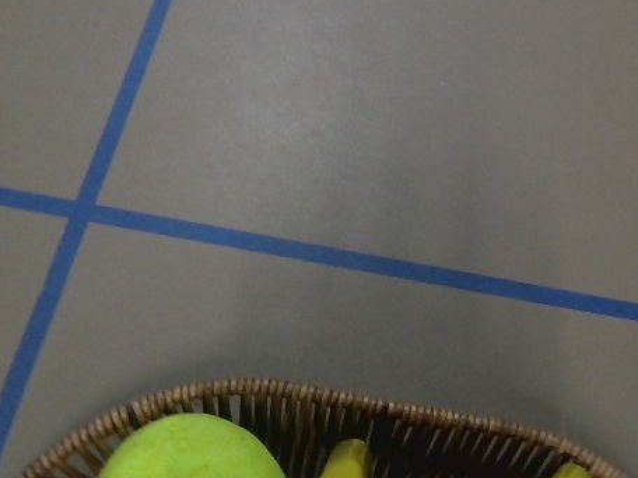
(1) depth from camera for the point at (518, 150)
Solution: About 371 mm.
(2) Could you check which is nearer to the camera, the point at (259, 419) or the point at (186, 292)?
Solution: The point at (259, 419).
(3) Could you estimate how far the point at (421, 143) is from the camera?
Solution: Maybe 368 mm.
